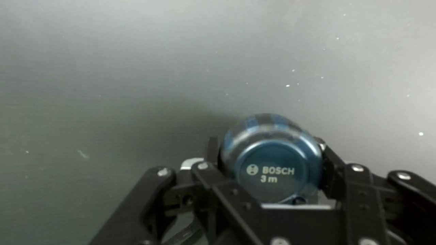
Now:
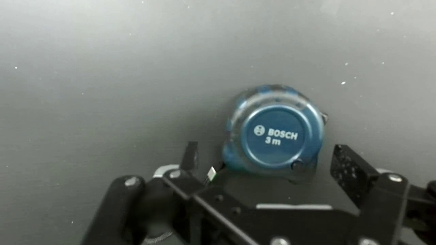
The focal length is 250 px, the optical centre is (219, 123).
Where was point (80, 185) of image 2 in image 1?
[41, 119]
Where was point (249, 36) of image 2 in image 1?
[219, 26]
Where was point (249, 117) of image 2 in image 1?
moved
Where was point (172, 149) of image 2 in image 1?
[132, 107]
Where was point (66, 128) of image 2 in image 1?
[41, 64]
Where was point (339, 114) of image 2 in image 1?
[279, 111]
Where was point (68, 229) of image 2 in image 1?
[21, 157]
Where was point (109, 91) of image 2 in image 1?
[88, 41]
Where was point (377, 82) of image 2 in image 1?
[314, 92]
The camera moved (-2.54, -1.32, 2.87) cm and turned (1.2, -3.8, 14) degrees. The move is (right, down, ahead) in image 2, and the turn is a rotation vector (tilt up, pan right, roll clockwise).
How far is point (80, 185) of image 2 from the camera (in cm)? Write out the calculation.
Match in image 1: (41, 119)
Lens distortion: small
Without the rotation = (41, 119) rotated by (-1.2, 3.8, -14) degrees = (69, 164)
Parallax in y = 164 - 185 = -21 px
Pixels from centre = 164 - 123 = 41 px
Depth = (focal length * move down - pixels from centre * move ahead) / parallax = (250 * (-1.32) - 41 * 2.87) / (-21) = (-330 - 117.67) / (-21) = -447.67 / (-21) = 21.3 cm
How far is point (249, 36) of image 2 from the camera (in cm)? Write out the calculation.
Match in image 1: (219, 26)
Lens distortion: small
Without the rotation = (219, 26) rotated by (-1.2, 3.8, -14) degrees = (213, 33)
Parallax in x = 213 - 249 = -36 px
Pixels from centre = 213 - 219 = -6 px
Depth = (focal length * move right - pixels from centre * move ahead) / parallax = (250 * (-2.54) - (-6) * 2.87) / (-36) = (-635 - (-17.22)) / (-36) = -617.78 / (-36) = 17.2 cm
